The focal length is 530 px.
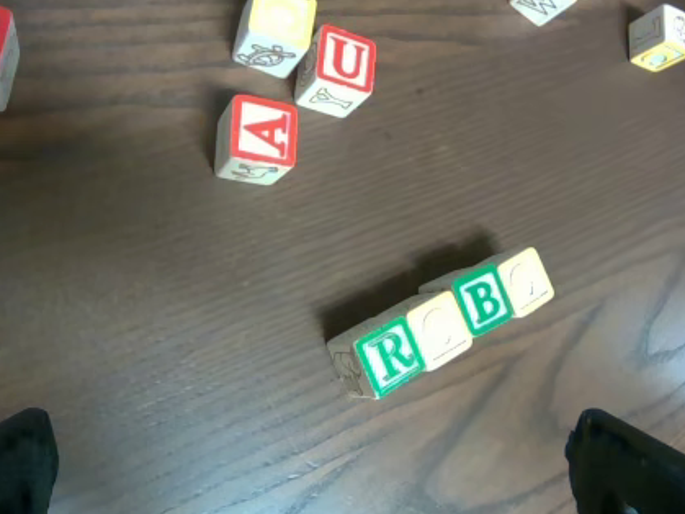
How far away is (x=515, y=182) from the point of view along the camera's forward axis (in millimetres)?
336

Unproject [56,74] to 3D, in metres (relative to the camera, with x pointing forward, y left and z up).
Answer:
(0.225, 0.127, 0.081)

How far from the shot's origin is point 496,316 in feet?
0.89

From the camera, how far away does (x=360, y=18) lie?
30.2cm

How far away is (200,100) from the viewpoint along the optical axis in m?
0.25

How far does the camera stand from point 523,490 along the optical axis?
11.86 inches

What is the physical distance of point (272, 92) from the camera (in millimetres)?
271

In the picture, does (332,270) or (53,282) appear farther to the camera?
(332,270)

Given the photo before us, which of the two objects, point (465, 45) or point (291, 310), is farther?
point (465, 45)

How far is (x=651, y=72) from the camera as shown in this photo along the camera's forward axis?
16.36 inches

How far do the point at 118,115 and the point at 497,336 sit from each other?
0.23 m

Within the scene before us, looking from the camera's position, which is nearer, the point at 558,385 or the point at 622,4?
the point at 558,385

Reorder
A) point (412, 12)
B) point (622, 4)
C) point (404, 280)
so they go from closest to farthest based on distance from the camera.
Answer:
1. point (404, 280)
2. point (412, 12)
3. point (622, 4)

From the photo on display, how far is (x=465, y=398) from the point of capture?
11.56 inches

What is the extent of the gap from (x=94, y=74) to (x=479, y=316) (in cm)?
21.5

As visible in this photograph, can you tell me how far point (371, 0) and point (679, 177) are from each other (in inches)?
10.65

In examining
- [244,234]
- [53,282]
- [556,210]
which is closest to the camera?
[53,282]

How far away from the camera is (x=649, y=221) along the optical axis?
0.39 meters

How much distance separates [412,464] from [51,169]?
0.22 m

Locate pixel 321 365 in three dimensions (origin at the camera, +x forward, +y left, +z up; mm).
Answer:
(259, 11, -53)

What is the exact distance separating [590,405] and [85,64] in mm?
337

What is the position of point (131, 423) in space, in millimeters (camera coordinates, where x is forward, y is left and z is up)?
(217, 89, -70)

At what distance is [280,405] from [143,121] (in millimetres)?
146
